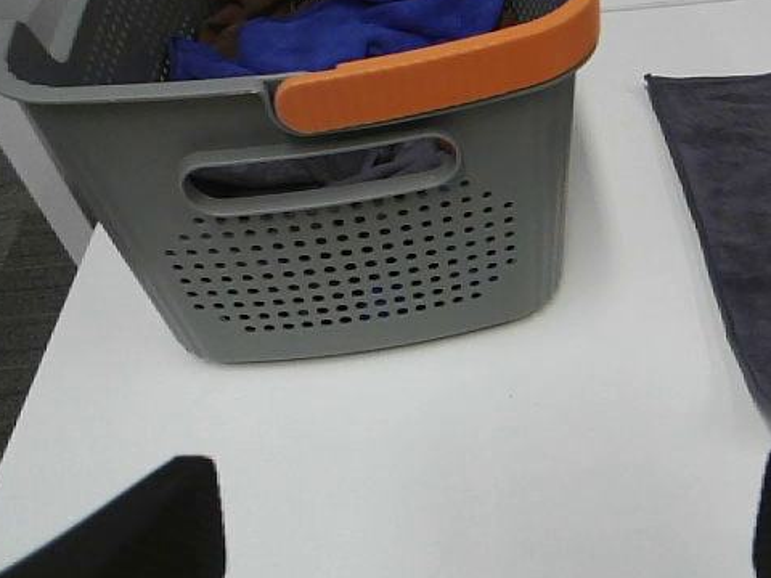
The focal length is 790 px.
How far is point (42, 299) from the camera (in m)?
1.426
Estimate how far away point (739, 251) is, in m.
0.493
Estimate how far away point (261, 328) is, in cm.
42.5
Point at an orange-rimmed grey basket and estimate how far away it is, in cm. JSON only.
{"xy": [444, 251], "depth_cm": 39.9}
